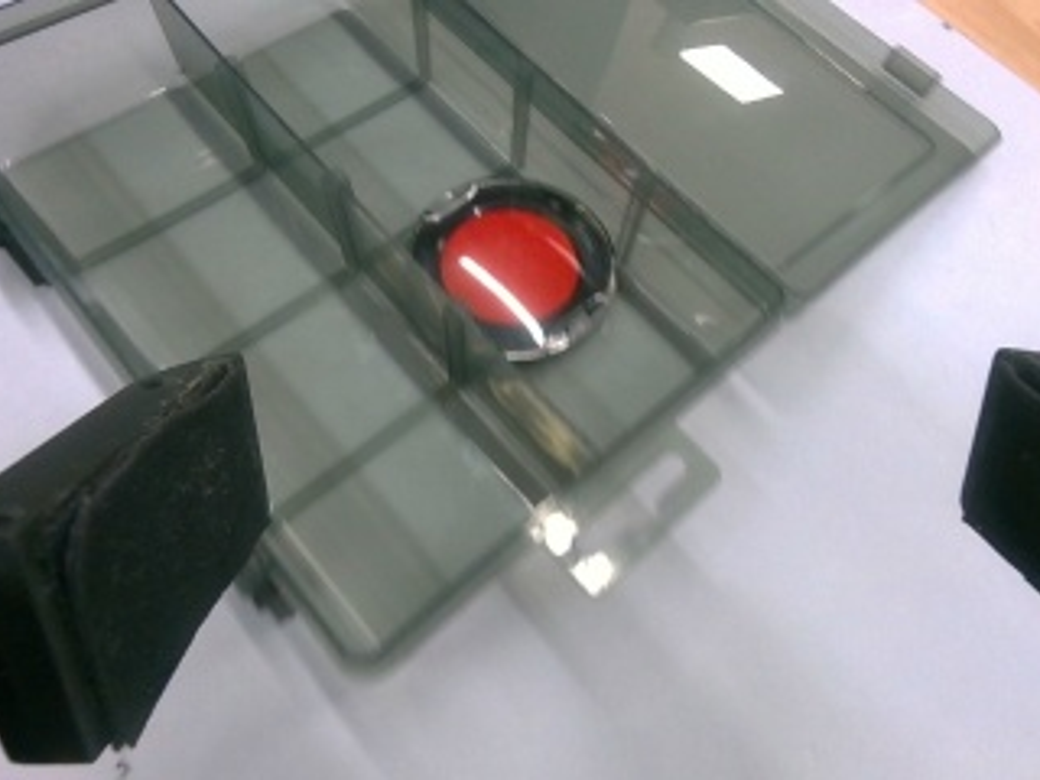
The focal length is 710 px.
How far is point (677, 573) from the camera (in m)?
0.185
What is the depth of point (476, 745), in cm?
16.3
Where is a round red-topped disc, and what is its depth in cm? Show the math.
Location: (508, 261)
Endpoints: (440, 268), (580, 268)
Apparent size = 580 - 440 = 140 px
Actual size ≈ 4.1 cm
Distance = focal length · actual size / apparent size = 710 · 4.1 / 140 = 20.8 cm
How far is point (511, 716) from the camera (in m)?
0.166
